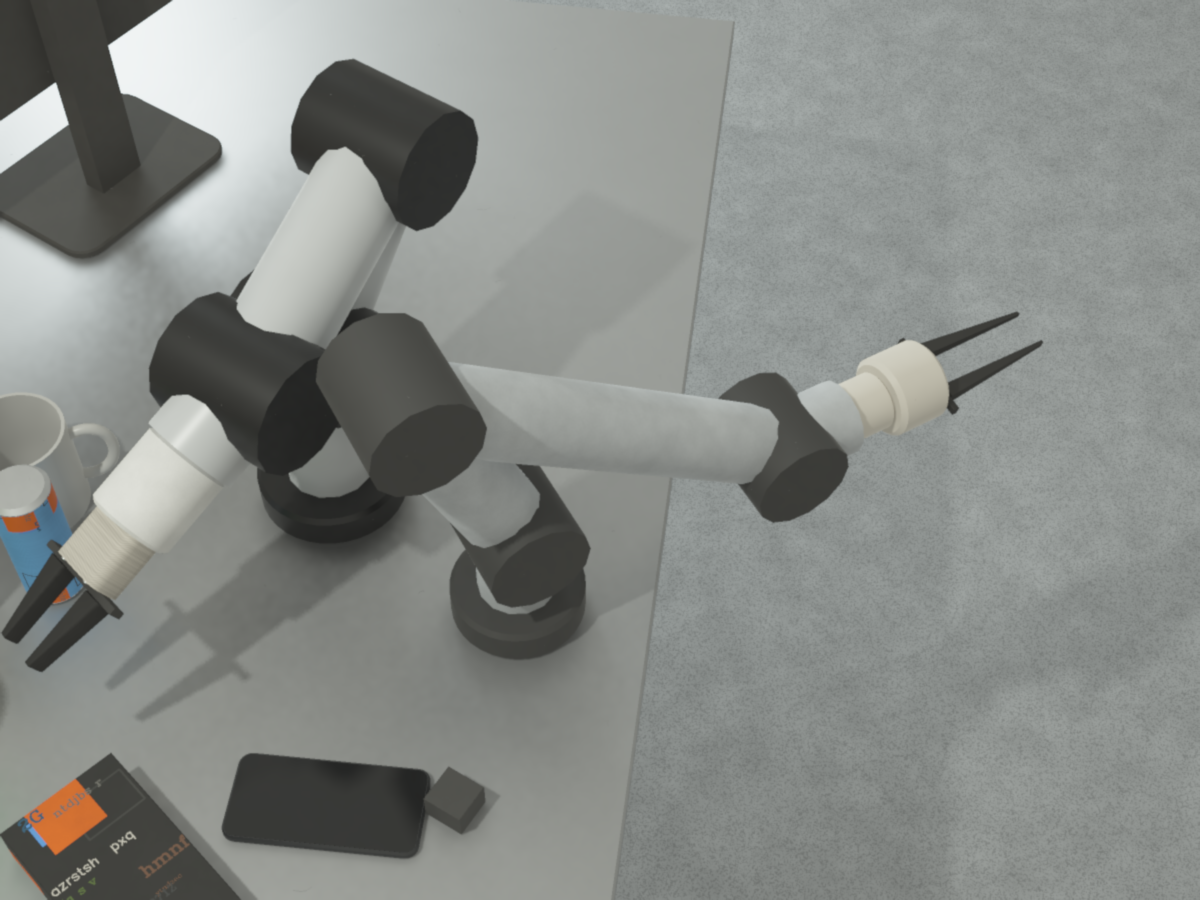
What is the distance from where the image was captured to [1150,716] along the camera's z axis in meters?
2.261

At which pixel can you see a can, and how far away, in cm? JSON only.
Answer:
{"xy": [32, 523], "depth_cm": 131.6}

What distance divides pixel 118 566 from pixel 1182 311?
2082 mm

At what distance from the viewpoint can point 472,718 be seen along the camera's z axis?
52.70 inches

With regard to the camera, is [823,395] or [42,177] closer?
[823,395]

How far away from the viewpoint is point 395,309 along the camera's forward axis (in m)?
1.631

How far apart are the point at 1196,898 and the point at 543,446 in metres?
1.338

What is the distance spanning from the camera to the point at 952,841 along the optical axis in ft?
7.018

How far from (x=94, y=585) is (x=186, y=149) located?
0.720 meters

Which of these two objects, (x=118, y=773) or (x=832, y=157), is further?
(x=832, y=157)

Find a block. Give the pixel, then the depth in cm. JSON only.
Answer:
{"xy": [454, 800], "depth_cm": 126.4}

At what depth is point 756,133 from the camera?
3.034 metres

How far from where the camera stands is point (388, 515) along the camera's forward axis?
1455 millimetres

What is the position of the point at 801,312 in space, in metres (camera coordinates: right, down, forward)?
(0.340, -0.232, 2.744)

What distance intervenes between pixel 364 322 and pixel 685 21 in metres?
0.942

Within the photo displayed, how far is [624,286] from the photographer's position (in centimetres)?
165.5

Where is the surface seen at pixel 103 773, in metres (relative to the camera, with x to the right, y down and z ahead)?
(-0.384, 0.250, 1.258)

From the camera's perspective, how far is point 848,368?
266.5 cm

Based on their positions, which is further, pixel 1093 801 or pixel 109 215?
pixel 1093 801
